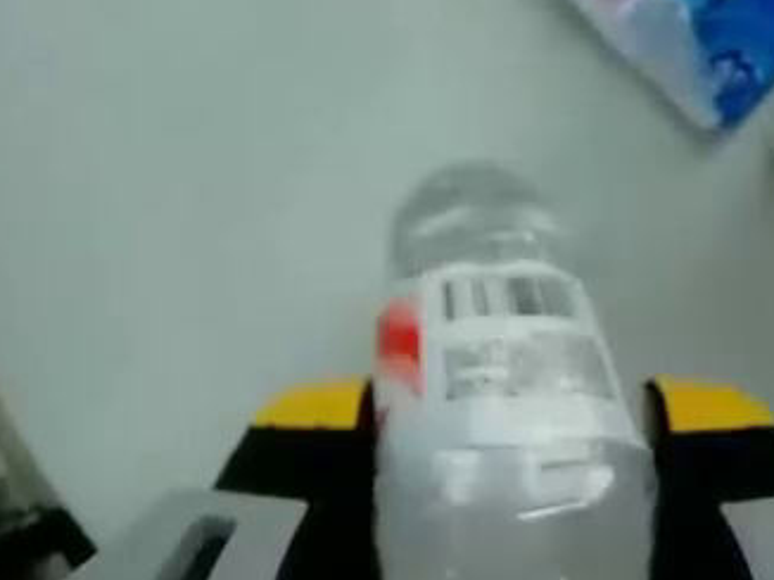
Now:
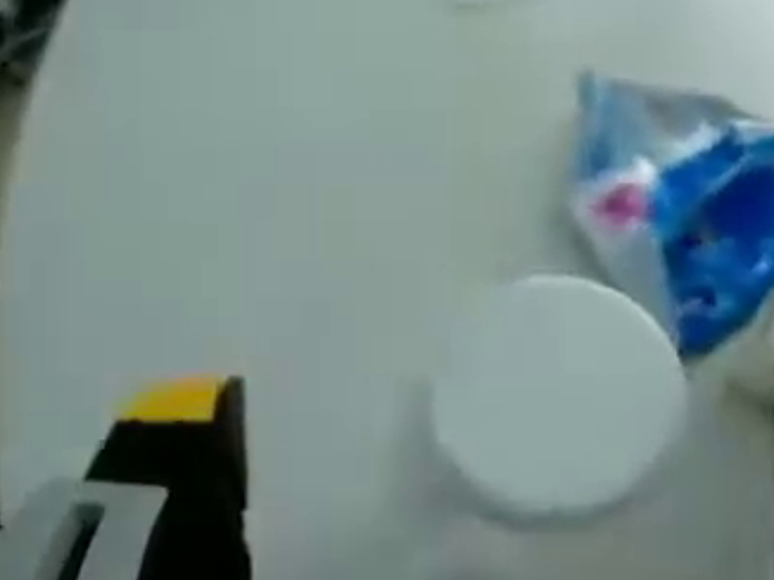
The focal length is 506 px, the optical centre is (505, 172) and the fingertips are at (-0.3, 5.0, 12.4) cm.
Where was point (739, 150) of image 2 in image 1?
out of view
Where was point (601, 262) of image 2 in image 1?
[602, 31]
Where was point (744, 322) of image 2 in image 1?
[773, 84]
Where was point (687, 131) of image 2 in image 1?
out of view
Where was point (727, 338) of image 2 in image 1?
[757, 103]
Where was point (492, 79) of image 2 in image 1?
out of view
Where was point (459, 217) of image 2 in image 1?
[412, 14]
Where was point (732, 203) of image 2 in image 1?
out of view
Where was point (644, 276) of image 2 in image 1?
[666, 50]
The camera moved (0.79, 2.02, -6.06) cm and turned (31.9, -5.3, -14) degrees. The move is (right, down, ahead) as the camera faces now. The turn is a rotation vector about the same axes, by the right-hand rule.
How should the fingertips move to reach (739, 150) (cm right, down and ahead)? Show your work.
In image 1: out of view, so can't triangulate
Depth by eye ~ 27.8 cm
Right of the camera ~ 14.0 cm
Down from the camera ~ -1.3 cm
Offset = (right, down, depth) - fingertips = (14.0, -1.3, 27.8) - (-0.3, 5.0, 12.4) = (14.3, -6.3, 15.4) cm
Would closing now pinch that exact spot? no
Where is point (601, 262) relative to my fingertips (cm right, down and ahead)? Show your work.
In image 1: (602, 31)
Lens distortion: small
Without the rotation = (602, 31) rotated by (-31.9, 5.3, 14) degrees = (651, 353)
Disparity in y = 353 - 262 = 91 px
Pixels from centre = 353 - 172 = 181 px
Depth = (focal length * move down - pixels from centre * move ahead) / disparity = (506 * 2.02 - 181 * (-6.06)) / 91 = (1022.12 - (-1096.86)) / 91 = 2118.98 / 91 = 23.3 cm
Right of the camera ~ 4.6 cm
Down from the camera ~ 4.3 cm
Offset = (right, down, depth) - fingertips = (4.6, 4.3, 23.3) - (-0.3, 5.0, 12.4) = (4.9, -0.7, 10.9) cm
Would closing now pinch that exact spot? no
